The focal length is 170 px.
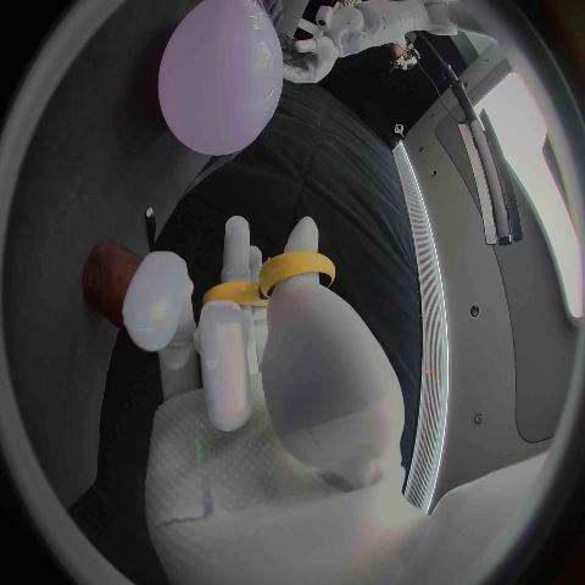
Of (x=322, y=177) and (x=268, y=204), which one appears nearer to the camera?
(x=268, y=204)

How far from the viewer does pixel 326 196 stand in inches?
40.28

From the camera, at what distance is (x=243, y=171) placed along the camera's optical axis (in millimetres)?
799

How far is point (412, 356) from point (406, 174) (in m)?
2.071

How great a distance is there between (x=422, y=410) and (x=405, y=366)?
1.156 ft

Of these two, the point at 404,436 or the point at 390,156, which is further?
the point at 390,156

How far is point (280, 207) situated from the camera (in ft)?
2.760

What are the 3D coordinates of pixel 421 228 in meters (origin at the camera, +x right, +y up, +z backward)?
(1.488, 0.569, -1.430)

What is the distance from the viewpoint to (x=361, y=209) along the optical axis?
117.8cm

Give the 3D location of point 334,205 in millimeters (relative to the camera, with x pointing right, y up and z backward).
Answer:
(317, 475, -1039)

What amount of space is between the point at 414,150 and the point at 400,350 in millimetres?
2462

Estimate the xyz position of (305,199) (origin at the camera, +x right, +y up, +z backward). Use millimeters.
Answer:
(103, 451, -934)

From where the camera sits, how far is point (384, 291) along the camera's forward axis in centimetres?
107.2

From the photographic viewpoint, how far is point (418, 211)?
1.499 m

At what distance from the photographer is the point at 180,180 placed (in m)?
0.280

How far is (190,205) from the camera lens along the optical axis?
64.2 cm

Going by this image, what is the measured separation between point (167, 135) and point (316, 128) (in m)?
1.550

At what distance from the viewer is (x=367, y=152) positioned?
1595 millimetres

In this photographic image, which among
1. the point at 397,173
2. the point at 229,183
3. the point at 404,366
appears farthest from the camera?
the point at 397,173

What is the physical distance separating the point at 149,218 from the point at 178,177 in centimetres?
10.1

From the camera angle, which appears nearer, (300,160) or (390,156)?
(300,160)

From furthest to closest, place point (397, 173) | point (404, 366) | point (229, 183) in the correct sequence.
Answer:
point (397, 173) → point (404, 366) → point (229, 183)

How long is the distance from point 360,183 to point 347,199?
0.337 metres
